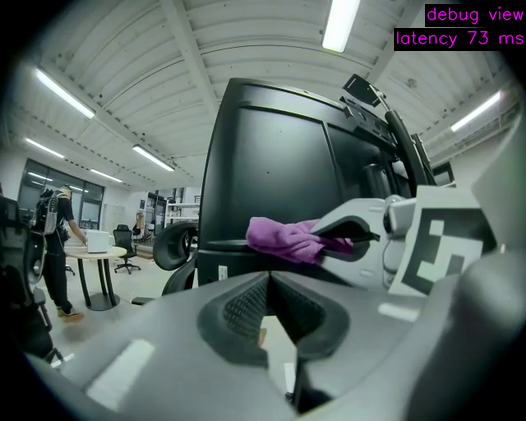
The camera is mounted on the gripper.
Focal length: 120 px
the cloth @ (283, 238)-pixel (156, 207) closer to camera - the cloth @ (283, 238)
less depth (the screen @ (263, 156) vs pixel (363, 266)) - pixel (363, 266)
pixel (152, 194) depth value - 4007mm
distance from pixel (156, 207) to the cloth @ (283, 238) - 6022mm
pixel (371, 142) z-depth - 223mm
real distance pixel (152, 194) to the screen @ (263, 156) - 5938mm
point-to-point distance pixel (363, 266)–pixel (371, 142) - 300mm
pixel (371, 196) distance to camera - 265mm
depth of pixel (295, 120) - 270mm
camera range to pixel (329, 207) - 236mm
